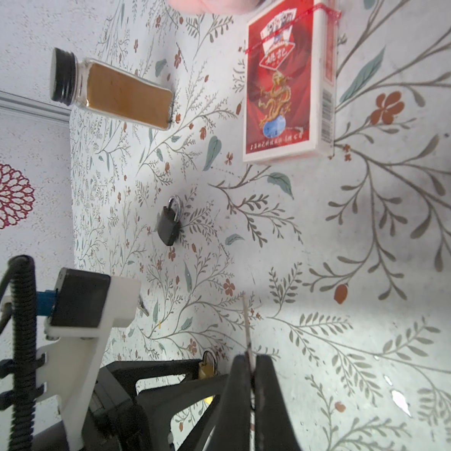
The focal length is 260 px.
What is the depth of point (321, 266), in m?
0.156
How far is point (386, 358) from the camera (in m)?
0.130
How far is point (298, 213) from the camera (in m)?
0.168
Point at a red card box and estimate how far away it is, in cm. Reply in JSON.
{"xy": [286, 79], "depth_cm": 14.9}
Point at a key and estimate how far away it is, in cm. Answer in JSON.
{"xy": [247, 322], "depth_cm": 19.7}
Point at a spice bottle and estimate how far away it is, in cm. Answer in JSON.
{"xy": [123, 93], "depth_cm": 25.3}
